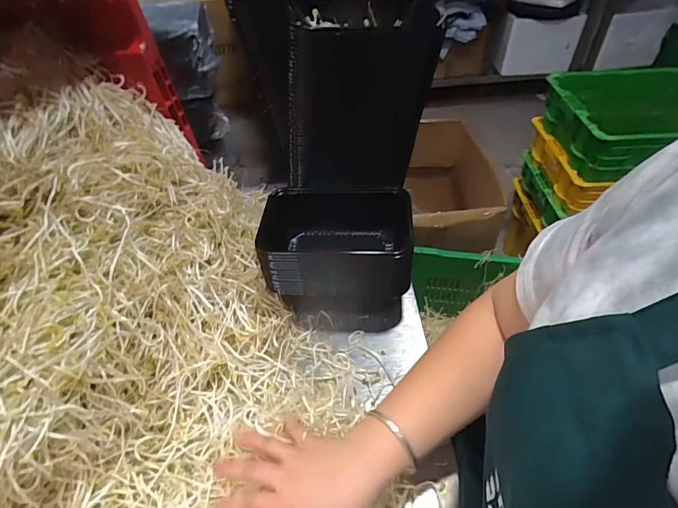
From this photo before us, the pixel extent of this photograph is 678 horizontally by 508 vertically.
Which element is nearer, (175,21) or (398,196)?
(398,196)

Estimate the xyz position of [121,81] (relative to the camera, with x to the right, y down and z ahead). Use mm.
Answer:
(-290, -229, 545)

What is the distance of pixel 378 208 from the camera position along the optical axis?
530 millimetres

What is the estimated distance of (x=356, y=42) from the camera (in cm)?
44.8

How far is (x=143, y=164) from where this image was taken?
50.0 cm

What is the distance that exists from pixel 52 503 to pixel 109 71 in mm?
505

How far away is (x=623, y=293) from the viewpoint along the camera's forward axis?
0.217 meters

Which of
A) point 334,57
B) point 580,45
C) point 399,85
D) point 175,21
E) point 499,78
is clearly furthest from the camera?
point 499,78

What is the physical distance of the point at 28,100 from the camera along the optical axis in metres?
0.443

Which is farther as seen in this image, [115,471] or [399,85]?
[399,85]

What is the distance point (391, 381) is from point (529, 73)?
8.071 ft

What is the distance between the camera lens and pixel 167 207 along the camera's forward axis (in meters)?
0.517

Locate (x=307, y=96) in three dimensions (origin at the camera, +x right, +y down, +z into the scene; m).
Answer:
(-0.039, -0.199, 0.518)

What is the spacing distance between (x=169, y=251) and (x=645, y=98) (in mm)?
1477

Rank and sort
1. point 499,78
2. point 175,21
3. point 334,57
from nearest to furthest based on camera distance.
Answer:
point 334,57 → point 175,21 → point 499,78

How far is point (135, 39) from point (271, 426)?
0.493m

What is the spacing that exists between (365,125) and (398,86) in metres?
0.072

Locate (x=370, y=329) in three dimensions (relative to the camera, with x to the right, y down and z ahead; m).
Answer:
(0.041, 0.099, 0.536)

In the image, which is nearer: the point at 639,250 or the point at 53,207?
the point at 639,250

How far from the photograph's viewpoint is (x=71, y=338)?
39.3 cm

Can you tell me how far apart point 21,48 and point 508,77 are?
2490 millimetres

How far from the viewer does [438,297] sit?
1029 mm

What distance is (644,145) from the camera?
1.029m
